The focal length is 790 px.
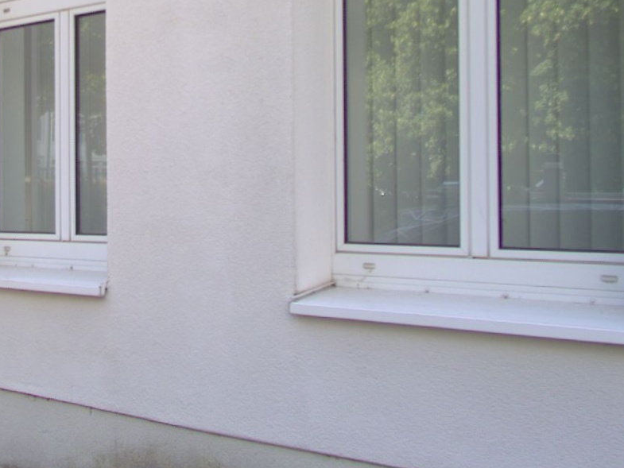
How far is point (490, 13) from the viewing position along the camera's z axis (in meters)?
3.11

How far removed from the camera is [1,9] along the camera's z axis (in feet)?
13.3

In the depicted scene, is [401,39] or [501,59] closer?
[501,59]

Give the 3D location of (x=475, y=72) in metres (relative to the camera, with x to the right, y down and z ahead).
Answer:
(0.69, -0.69, 3.69)

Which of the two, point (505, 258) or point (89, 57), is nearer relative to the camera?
point (505, 258)

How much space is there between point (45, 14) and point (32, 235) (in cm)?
134

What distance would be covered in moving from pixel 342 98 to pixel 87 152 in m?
1.42

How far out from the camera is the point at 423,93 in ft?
12.0

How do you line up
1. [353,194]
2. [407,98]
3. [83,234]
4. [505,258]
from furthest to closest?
[83,234] → [407,98] → [353,194] → [505,258]

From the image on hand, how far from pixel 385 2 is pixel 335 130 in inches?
28.1

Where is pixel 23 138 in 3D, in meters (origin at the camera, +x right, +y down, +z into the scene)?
(-1.72, -0.55, 4.52)

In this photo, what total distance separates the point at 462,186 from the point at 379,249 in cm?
60

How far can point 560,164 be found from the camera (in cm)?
353

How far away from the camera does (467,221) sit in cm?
371

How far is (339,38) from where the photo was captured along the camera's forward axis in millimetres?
3313

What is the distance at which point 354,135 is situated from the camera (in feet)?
11.1

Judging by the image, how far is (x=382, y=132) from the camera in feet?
11.1

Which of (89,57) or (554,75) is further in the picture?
(89,57)

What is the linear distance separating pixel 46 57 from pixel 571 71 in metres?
2.85

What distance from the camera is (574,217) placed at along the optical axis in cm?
355

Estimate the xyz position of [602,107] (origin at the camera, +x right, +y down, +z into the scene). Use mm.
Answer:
(1124, -500, 3503)

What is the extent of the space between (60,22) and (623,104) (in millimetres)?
2560

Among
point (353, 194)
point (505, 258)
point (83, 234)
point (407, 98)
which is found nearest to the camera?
point (505, 258)
